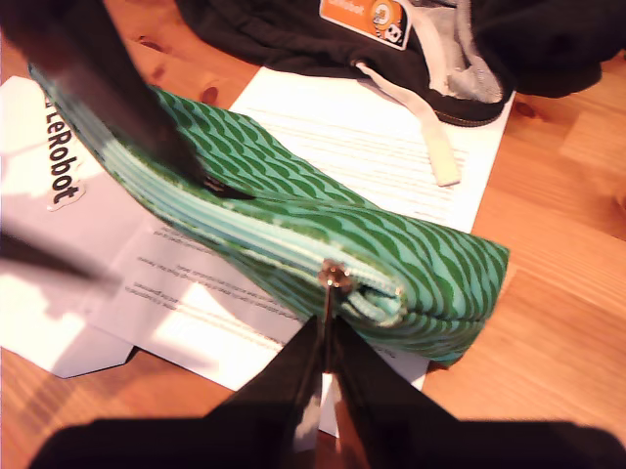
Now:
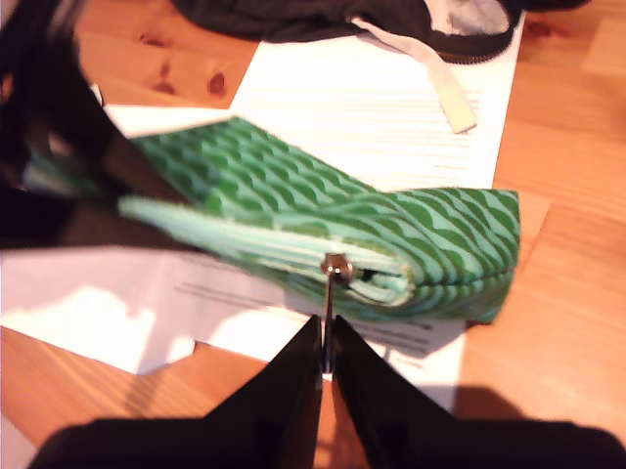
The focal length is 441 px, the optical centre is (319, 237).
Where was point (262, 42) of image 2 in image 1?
[264, 67]
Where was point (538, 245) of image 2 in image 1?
[500, 307]
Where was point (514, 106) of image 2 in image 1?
[494, 173]
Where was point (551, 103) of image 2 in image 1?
[528, 177]
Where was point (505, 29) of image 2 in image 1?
[497, 100]
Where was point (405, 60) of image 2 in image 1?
[400, 110]
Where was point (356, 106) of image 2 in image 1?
[346, 143]
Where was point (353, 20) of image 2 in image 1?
[357, 64]
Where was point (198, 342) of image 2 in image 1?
[137, 348]
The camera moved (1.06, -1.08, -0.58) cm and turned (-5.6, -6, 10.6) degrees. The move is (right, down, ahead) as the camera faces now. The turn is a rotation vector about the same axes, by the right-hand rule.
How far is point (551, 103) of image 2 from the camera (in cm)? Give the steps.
Match in image 1: (528, 177)
Lens distortion: small
Corrected for the turn = (528, 177) rotated by (5.6, 6, -10.6) degrees = (573, 82)
Parallax in x = 573 - 551 = 22 px
Pixels from centre = 573 - 319 = 254 px
Depth = (focal length · move right - pixels from centre · move ahead) / parallax = (441 · 1.06 - 254 · (-0.58)) / 22 = (467.46 - (-147.32)) / 22 = 614.78 / 22 = 27.9 cm
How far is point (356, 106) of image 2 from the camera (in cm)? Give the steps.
Match in image 1: (346, 143)
Lens distortion: small
Corrected for the turn = (346, 143) rotated by (5.6, 6, -10.6) degrees = (371, 88)
Parallax in y = 88 - 106 = -18 px
Pixels from centre = 88 - 237 = -149 px
Depth = (focal length · move down - pixels from centre · move ahead) / parallax = (441 · (-1.08) - (-149) · (-0.58)) / (-18) = (-476.28 - 86.42) / (-18) = -562.7 / (-18) = 31.3 cm
